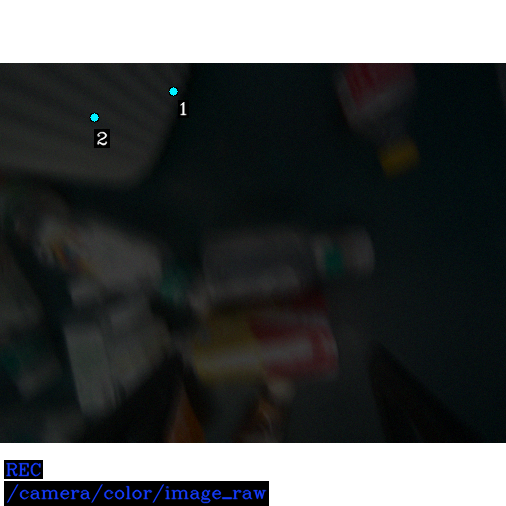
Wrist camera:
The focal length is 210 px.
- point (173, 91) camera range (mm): 231
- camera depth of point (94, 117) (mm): 173
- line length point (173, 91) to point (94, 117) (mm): 96
